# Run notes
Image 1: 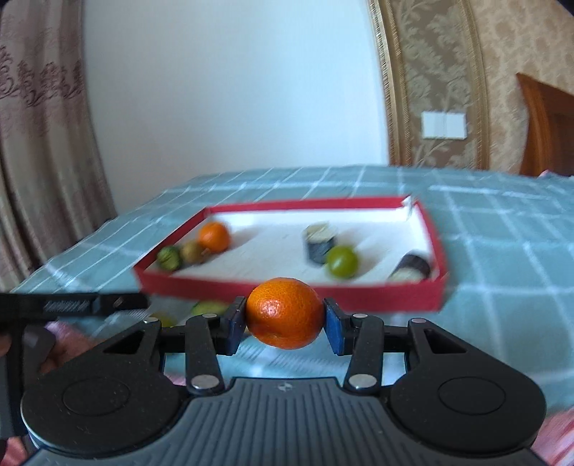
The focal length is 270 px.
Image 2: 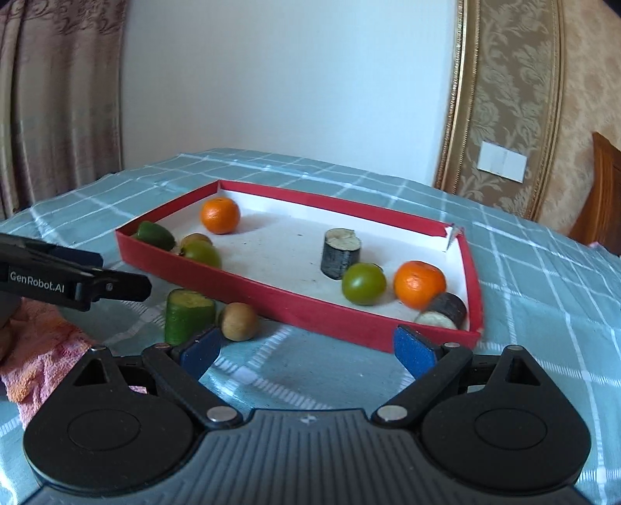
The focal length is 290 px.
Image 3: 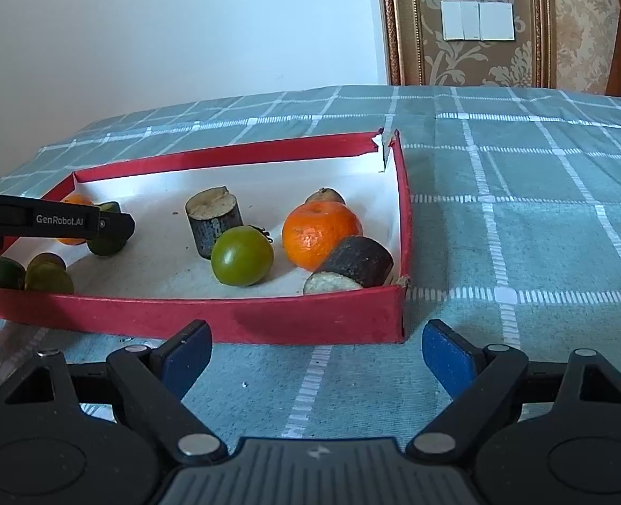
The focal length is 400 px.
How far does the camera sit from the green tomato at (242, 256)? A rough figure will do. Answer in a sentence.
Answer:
I'd estimate 21 centimetres.
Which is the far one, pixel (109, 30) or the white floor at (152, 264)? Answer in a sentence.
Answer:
Pixel (109, 30) is further away.
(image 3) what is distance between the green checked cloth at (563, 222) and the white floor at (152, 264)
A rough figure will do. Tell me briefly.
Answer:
About 28 centimetres.
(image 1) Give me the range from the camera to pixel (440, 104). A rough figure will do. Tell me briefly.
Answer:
Approximately 71 centimetres.
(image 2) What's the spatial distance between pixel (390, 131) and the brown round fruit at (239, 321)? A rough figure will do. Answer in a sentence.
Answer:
I'd say 84 centimetres.
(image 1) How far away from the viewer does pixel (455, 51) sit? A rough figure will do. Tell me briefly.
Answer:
Around 61 centimetres.
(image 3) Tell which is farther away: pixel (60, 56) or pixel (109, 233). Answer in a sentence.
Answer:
Pixel (60, 56), it's more distant.
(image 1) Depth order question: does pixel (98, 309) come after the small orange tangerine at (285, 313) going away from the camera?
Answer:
yes
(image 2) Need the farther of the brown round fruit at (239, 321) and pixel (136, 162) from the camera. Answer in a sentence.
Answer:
Pixel (136, 162) sits farther back.
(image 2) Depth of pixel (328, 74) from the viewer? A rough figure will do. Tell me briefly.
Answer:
About 78 centimetres from the camera.
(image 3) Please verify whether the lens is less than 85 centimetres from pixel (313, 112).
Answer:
yes
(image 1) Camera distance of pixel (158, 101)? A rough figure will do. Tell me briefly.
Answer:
About 90 centimetres.
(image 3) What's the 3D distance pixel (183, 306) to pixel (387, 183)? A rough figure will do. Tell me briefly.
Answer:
Around 19 centimetres, point to point.
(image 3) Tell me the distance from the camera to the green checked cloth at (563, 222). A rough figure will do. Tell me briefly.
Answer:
Looks like 24 centimetres.
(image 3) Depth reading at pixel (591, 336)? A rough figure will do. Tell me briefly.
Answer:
16 centimetres or so.
